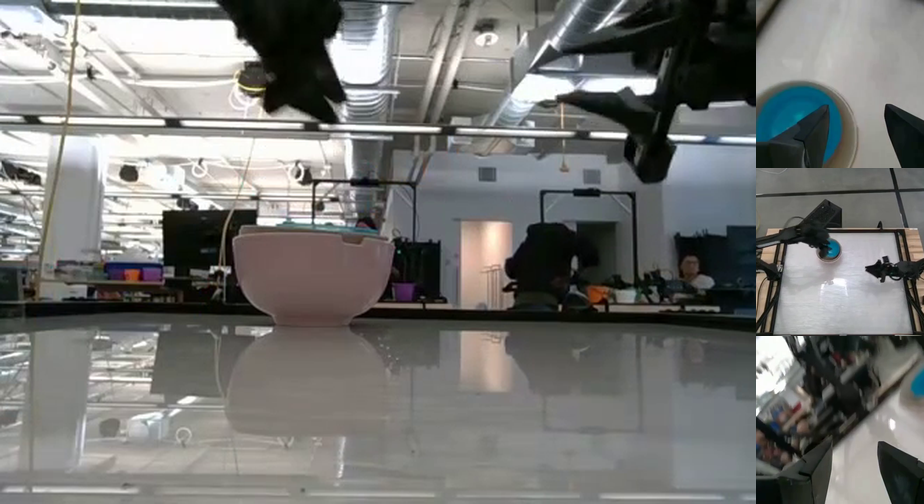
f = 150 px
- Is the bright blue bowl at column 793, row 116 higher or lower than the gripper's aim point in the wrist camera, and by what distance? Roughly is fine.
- 77mm down
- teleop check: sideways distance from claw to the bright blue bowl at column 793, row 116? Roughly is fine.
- 93mm to the left
